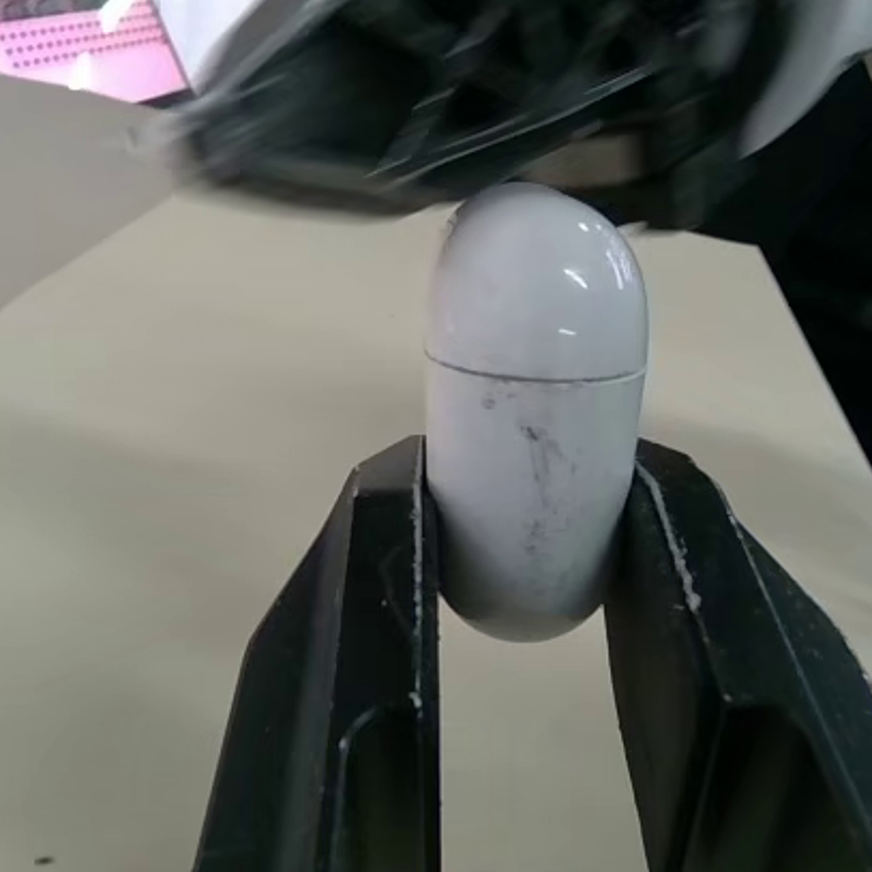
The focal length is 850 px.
The real width of the white earbud case is roughly 0.019m.
Tip to tip, the white earbud case measures about 0.043m.
The white earbud case has a depth from the camera of 0.073m.
